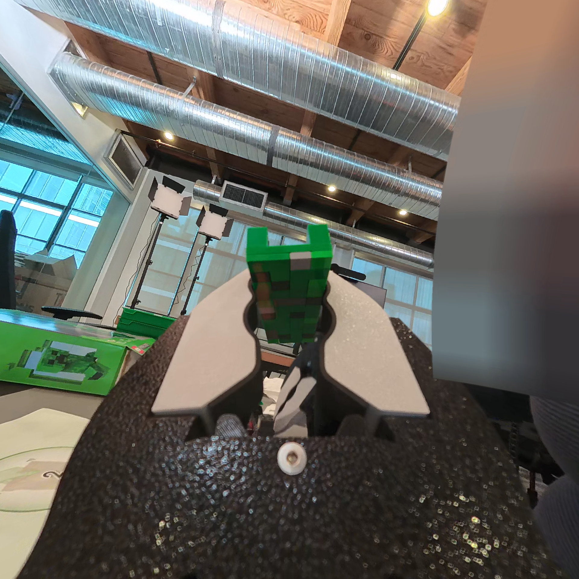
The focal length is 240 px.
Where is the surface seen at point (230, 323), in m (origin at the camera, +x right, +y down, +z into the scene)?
(-0.022, 0.013, 0.090)

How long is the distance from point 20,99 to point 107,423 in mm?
5111

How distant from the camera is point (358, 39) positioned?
2123mm

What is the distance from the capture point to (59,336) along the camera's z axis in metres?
0.351

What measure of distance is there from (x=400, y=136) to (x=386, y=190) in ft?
2.029

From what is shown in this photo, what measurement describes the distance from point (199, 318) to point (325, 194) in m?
4.327

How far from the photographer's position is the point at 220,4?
1720 millimetres

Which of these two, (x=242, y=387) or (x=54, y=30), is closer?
(x=242, y=387)

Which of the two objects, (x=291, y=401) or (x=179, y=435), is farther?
(x=291, y=401)

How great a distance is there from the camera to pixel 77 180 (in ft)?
13.946

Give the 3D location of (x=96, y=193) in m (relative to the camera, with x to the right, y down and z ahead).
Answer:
(-3.420, -1.693, 4.295)

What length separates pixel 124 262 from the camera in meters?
4.067

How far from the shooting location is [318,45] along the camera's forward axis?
1815 mm

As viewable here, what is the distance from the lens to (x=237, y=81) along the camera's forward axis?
2.068 metres

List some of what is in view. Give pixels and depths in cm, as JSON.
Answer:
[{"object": "tall green pixel-patterned lego build", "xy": [289, 282], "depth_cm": 11.1}, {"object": "green lego box", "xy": [62, 363], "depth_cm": 34.7}]

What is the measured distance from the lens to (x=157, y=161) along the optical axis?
4.099m

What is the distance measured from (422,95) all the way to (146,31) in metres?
2.184

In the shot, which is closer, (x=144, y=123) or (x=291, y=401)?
(x=291, y=401)
